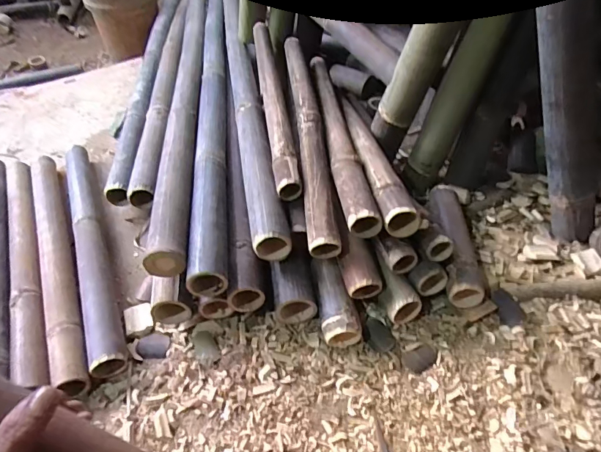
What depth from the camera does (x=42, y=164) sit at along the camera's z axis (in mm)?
1022

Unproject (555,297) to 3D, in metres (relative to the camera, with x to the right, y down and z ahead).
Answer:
(0.420, 0.117, 0.703)

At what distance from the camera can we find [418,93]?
2.614 feet

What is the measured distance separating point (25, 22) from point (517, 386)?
2703 millimetres

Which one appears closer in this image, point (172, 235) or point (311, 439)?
point (311, 439)

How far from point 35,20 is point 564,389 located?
2.735 m

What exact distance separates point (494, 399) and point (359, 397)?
0.628ft

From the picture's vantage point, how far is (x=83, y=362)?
2.212ft

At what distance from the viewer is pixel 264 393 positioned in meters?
0.645

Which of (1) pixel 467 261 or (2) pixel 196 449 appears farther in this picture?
(1) pixel 467 261

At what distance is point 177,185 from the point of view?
2.528 ft

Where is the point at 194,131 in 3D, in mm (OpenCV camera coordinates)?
(-231, -206, 934)

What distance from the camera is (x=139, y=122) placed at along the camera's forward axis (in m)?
1.085

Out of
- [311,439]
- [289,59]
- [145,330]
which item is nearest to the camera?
[311,439]

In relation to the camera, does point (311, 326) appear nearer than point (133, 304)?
Yes

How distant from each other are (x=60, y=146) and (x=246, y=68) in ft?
1.811

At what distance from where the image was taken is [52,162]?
41.55 inches

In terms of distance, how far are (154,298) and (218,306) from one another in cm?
10.7

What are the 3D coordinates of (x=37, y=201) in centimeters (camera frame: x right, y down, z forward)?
(-57.6, -5.4, 93.7)

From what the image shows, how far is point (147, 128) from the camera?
40.69 inches

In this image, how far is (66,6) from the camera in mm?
2235

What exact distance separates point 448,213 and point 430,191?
0.119 meters

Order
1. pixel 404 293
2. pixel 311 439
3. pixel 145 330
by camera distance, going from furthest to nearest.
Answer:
pixel 145 330, pixel 404 293, pixel 311 439
